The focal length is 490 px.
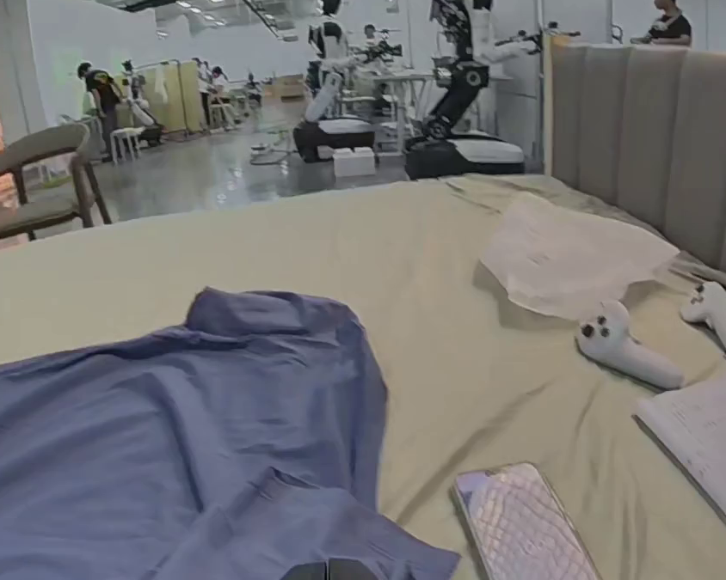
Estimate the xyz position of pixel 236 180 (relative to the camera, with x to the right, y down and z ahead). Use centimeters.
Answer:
(-107.4, -97.0, 409.7)

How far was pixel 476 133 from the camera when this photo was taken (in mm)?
3026

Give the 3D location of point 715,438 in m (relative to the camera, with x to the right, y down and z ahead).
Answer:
(0.325, 0.123, 0.359)

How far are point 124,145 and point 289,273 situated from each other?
7163mm

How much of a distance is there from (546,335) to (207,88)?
7662mm

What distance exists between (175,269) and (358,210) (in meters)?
0.411

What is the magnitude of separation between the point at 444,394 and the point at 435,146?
2.454 metres

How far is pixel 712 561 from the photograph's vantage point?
0.254 m

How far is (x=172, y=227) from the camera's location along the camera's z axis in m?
1.049

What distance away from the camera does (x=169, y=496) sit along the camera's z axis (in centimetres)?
34.1

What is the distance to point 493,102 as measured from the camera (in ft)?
14.126

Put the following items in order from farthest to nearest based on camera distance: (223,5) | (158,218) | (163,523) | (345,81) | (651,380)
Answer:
(223,5)
(345,81)
(158,218)
(651,380)
(163,523)

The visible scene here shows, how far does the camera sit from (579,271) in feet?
1.936

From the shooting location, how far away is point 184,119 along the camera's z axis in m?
7.062

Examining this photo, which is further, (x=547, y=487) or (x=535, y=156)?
(x=535, y=156)

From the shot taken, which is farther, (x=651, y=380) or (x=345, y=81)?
(x=345, y=81)

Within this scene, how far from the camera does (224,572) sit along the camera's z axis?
264 millimetres

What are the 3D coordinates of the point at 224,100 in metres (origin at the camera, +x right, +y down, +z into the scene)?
(-2.101, -2.988, 7.110)

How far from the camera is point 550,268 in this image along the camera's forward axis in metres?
0.593

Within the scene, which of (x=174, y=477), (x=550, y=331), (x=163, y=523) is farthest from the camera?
(x=550, y=331)

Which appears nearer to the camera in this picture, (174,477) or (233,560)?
(233,560)

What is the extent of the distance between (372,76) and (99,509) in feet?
13.410

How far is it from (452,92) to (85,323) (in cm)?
257.9
